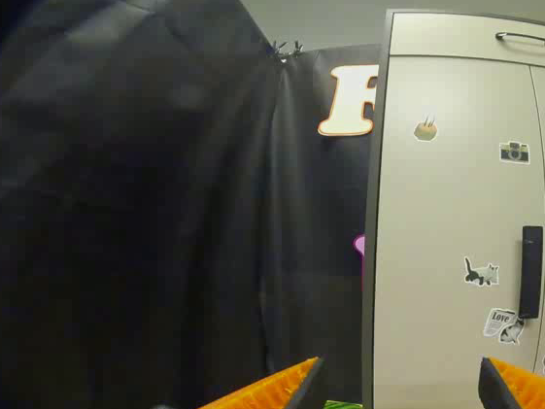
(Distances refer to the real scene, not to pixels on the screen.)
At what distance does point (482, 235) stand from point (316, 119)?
2.307 ft

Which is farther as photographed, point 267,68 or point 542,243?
point 267,68

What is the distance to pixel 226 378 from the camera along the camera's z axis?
696mm

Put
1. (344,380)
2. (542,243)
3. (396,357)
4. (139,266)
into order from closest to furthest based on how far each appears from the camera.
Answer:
1. (542,243)
2. (396,357)
3. (139,266)
4. (344,380)

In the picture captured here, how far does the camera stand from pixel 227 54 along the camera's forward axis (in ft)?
2.46

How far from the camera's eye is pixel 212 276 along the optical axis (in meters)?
0.74

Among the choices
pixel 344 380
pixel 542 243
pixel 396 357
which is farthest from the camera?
pixel 344 380

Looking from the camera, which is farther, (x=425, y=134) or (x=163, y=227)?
(x=163, y=227)

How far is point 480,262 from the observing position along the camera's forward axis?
32.3 cm

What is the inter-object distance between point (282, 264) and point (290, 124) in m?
0.48

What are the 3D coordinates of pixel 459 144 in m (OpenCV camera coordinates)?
(0.249, -0.102, 0.365)

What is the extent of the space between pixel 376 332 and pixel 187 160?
538 millimetres

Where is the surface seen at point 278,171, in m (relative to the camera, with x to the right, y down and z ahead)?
(0.014, -0.111, 0.935)

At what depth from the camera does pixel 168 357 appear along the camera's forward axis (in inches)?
21.80

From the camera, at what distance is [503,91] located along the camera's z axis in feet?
1.15

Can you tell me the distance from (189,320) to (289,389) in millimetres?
592

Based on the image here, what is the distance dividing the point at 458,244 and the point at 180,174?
55.3cm

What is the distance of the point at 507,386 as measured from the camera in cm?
7.8

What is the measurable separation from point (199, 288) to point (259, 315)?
11.00 inches

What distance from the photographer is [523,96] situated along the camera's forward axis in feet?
1.09

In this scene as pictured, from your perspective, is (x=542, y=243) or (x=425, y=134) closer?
(x=542, y=243)

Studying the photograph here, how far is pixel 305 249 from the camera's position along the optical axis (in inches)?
33.75

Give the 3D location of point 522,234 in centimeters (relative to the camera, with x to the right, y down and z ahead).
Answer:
(31.7, 4.2, 30.3)
